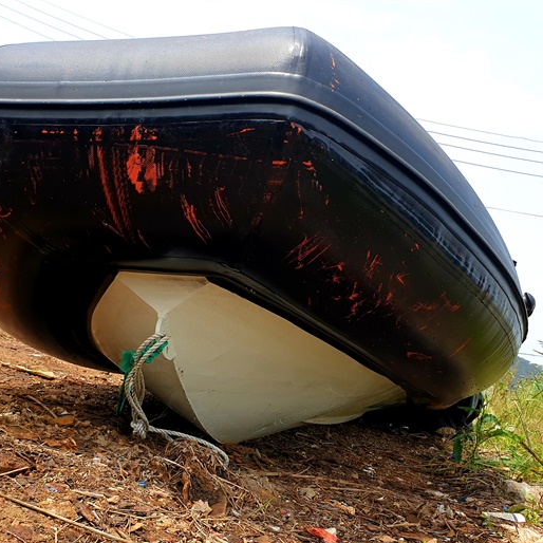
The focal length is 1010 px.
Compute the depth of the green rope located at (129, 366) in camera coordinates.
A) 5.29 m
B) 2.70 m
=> B
